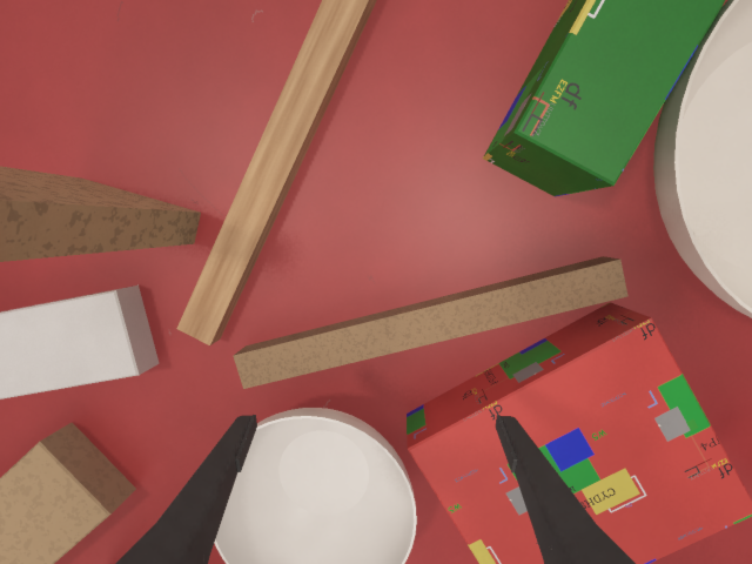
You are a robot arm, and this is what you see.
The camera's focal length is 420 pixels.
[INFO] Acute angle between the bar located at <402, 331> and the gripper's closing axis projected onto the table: 15°
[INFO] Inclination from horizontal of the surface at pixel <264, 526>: 46°
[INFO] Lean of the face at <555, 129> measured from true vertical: 90°
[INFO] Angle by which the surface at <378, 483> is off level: 33°
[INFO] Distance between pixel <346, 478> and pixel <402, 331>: 8.4 centimeters
